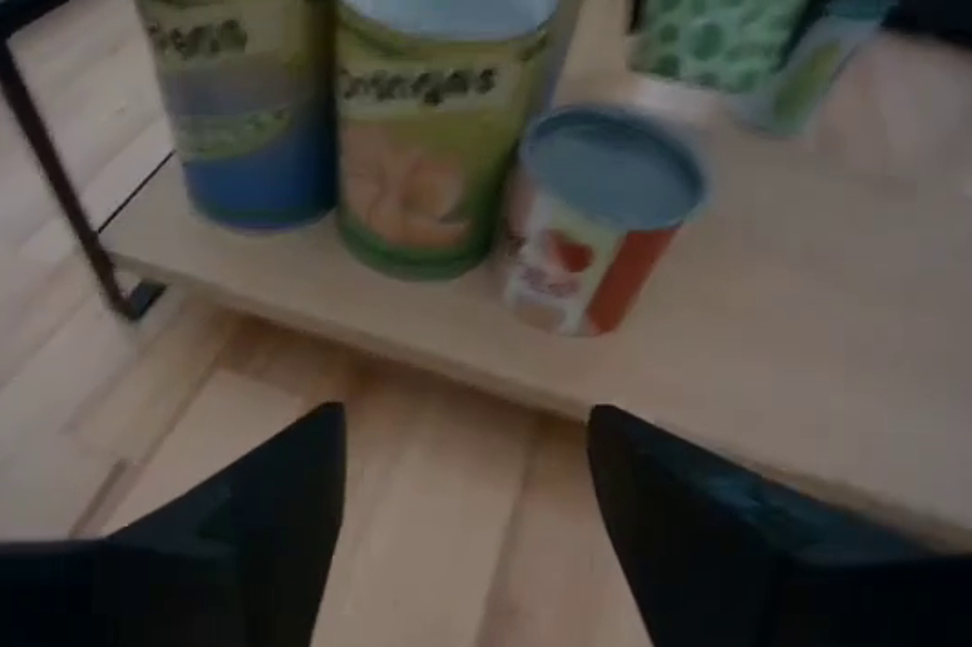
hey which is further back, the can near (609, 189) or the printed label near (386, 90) The can.
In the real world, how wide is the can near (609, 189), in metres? Roughly 0.056m.
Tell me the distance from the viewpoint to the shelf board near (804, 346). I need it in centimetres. Roughly 24.9cm.
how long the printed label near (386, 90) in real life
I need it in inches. Roughly 2.2in.
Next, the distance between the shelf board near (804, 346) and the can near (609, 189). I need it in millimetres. Roughly 119mm.
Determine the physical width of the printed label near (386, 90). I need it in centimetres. Roughly 1.3cm.
